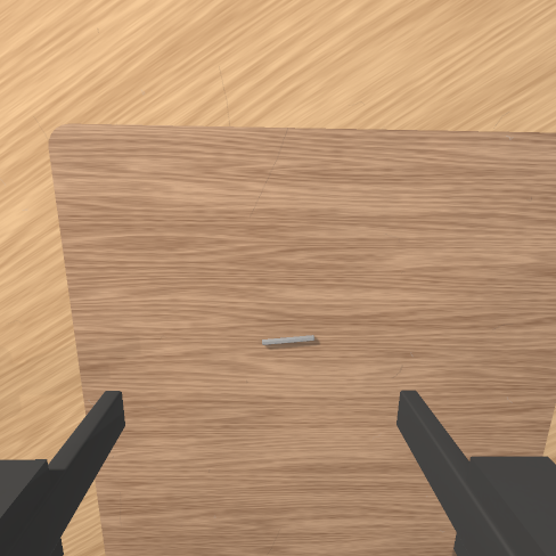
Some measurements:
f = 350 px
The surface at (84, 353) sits 22.8 centimeters from the camera.
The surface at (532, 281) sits 23.0 centimeters from the camera.
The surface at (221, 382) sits 23.7 centimeters from the camera.
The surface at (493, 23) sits 19.2 centimeters from the camera.
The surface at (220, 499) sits 26.1 centimeters from the camera.
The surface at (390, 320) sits 23.2 centimeters from the camera.
